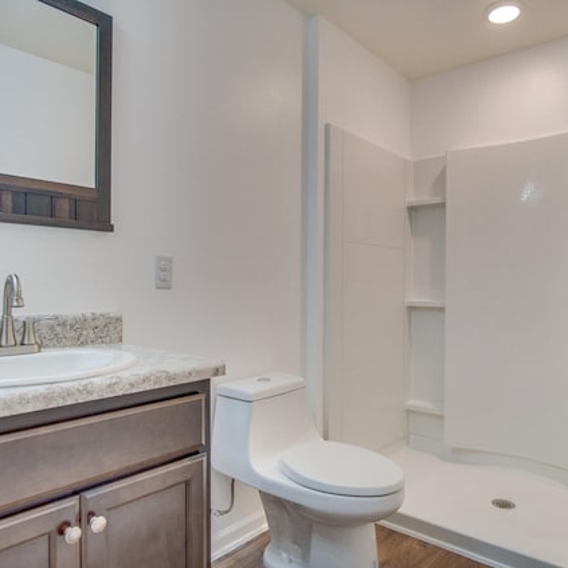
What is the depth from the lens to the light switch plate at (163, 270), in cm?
160.3
